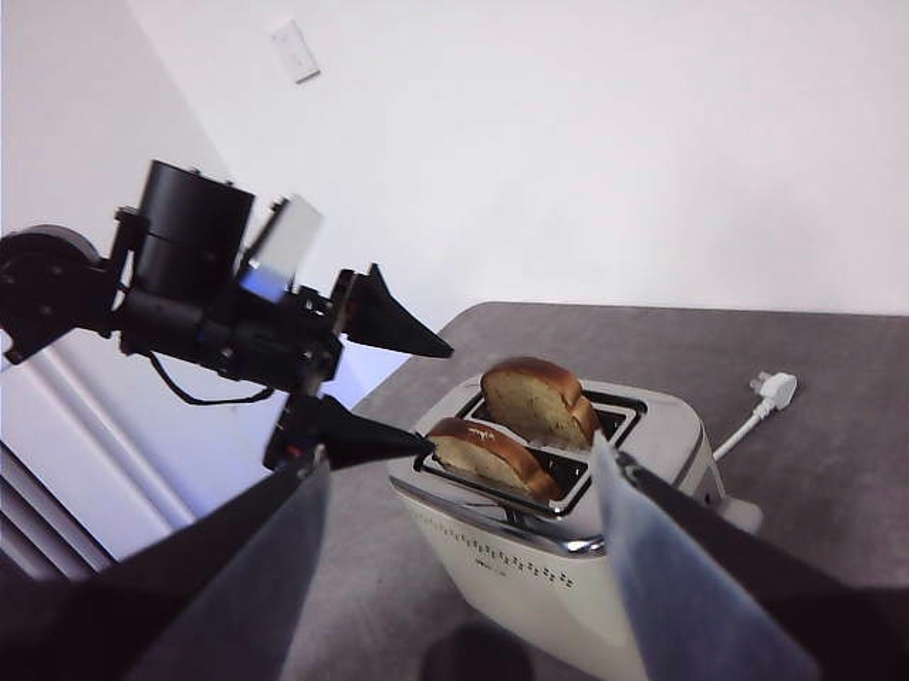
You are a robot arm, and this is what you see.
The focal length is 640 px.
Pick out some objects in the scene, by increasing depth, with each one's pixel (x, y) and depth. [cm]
white toaster: [540, 571]; 43.4 cm
bread slice: [477, 449]; 45.4 cm
bread slice: [540, 400]; 50.1 cm
white power plug: [777, 390]; 66.1 cm
white wall switch: [289, 43]; 114.7 cm

